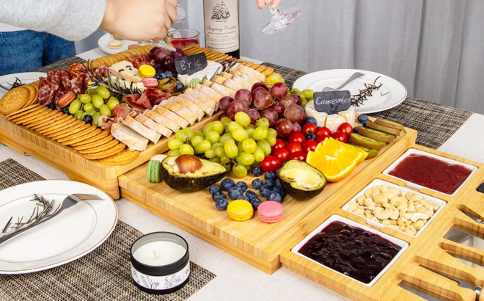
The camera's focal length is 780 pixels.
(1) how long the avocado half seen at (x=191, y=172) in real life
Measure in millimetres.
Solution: around 87 millimetres
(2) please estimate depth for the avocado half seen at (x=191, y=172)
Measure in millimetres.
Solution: 1051 millimetres, roughly.
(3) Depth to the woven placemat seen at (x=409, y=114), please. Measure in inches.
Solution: Close to 53.0 inches.
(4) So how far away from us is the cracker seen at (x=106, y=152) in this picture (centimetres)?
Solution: Looks like 112.5 centimetres.
